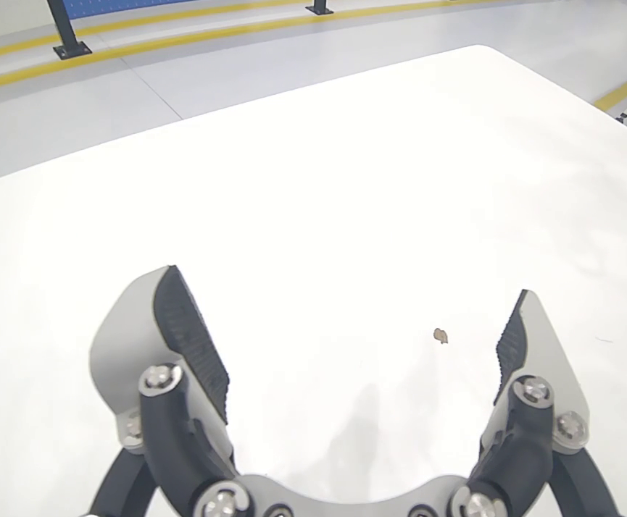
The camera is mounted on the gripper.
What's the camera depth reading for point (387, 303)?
Depth: 275 millimeters.
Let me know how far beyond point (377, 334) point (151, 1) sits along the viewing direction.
Around 1446 millimeters, I think.
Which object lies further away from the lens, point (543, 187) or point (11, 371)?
I'd go with point (543, 187).
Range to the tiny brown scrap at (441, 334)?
Depth: 261 millimeters.
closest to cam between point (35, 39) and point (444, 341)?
That's point (444, 341).
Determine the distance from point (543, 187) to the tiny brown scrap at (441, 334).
I get 262 millimeters.
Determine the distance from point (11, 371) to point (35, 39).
Around 2023 millimeters.
